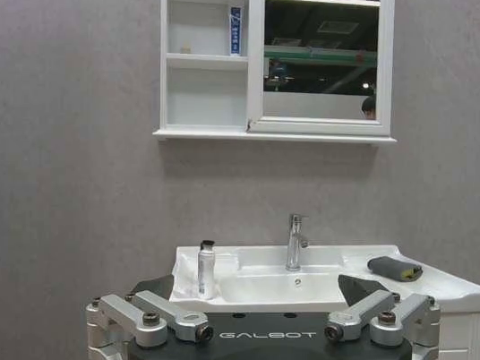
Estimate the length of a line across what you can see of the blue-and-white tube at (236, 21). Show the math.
Actual size ≈ 18.0 cm
Edge pixels: (236, 0), (236, 55)
Size in the image = 55 - 0 = 55 px
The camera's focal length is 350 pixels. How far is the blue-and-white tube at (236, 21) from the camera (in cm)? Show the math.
Distance from the camera = focal length · actual size / size in the image = 350 · 18.0 / 55 = 114.5 cm
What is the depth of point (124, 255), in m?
1.238
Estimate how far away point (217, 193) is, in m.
1.251
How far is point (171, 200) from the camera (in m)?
1.239
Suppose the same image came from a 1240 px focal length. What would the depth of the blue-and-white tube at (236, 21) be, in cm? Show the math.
Distance from the camera = focal length · actual size / size in the image = 1240 · 18.0 / 55 = 405.8 cm
